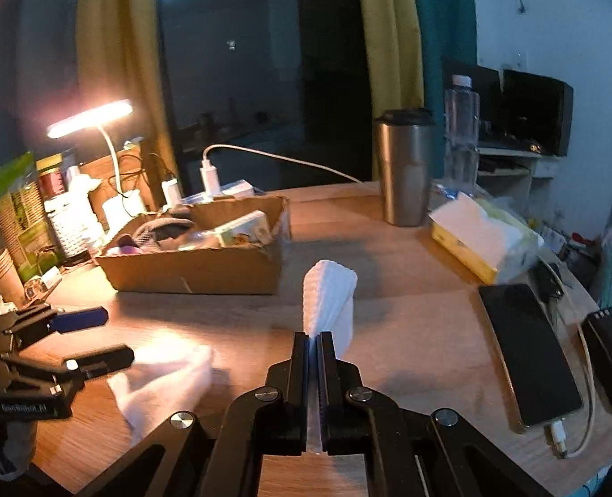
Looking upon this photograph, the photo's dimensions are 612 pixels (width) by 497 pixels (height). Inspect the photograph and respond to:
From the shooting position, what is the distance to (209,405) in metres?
0.192

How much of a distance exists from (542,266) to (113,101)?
911 mm

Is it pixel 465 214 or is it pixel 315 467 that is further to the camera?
pixel 465 214

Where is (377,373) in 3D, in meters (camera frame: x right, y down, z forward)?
(0.058, 0.101, 0.203)

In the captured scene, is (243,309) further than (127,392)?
Yes

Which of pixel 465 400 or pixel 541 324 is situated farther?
pixel 541 324

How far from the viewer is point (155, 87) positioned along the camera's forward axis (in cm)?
49.9

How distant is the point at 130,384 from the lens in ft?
0.666

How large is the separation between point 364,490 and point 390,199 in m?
0.354

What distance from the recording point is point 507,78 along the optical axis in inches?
42.45

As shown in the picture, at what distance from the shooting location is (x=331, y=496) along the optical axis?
0.123 metres

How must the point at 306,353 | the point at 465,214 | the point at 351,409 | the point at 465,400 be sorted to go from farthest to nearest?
1. the point at 465,214
2. the point at 465,400
3. the point at 306,353
4. the point at 351,409

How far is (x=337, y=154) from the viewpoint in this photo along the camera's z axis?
1063mm

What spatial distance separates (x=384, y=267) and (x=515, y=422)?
0.741ft

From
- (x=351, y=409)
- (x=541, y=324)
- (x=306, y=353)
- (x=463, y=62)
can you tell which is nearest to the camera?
(x=351, y=409)

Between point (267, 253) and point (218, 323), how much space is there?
9.2cm

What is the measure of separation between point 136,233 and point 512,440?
0.485 meters

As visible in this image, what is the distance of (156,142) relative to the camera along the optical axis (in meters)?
0.570

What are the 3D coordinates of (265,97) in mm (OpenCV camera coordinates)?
(-151, -559, 903)

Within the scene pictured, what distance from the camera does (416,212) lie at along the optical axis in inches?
14.73

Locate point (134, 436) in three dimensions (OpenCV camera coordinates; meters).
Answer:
(-0.147, 0.155, 0.158)

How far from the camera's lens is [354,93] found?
95.4cm

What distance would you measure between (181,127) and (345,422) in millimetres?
1028
